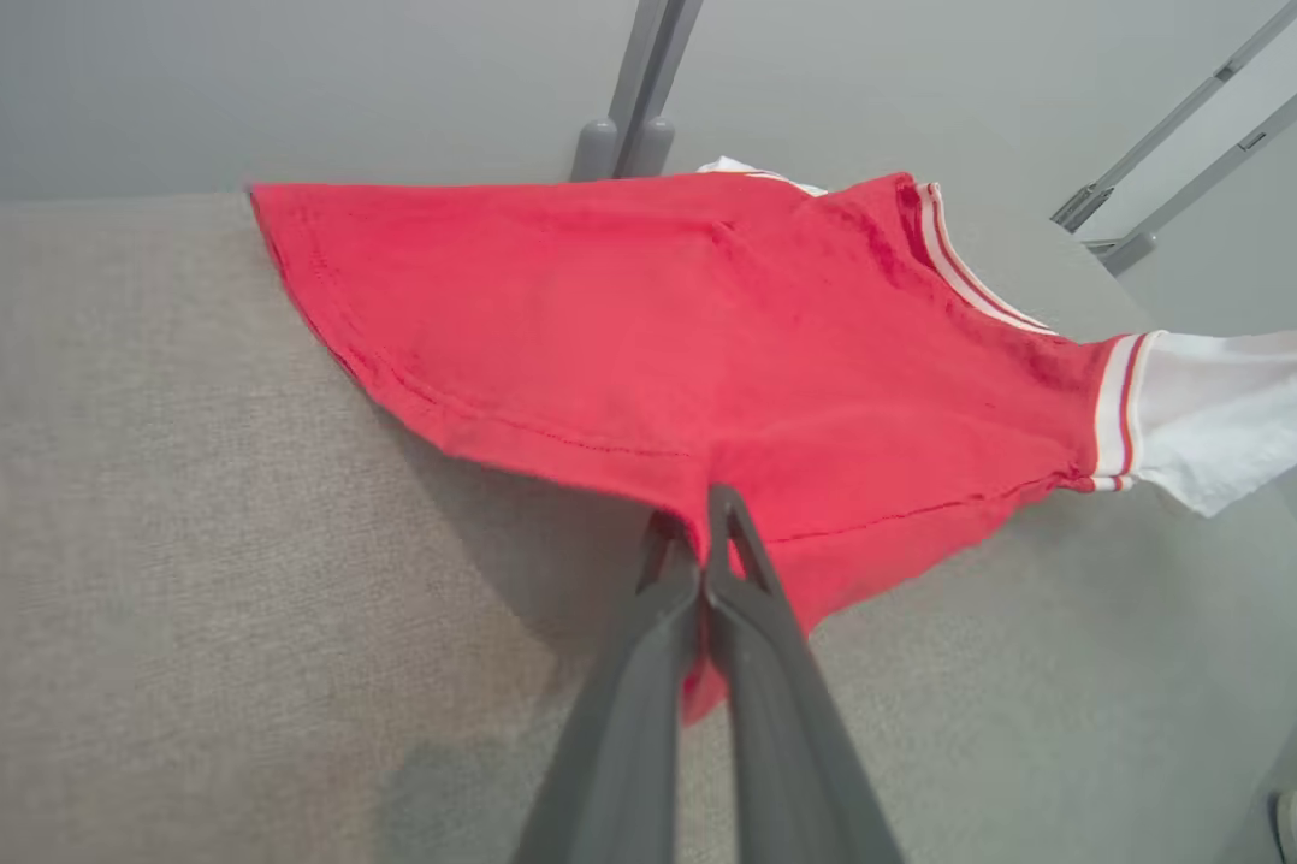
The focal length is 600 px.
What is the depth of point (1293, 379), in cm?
25.5
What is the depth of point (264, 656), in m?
0.174
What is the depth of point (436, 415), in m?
0.222
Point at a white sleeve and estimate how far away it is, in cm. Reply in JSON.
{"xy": [1227, 410], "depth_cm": 28.0}
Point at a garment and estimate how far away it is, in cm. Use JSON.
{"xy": [650, 338], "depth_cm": 27.1}
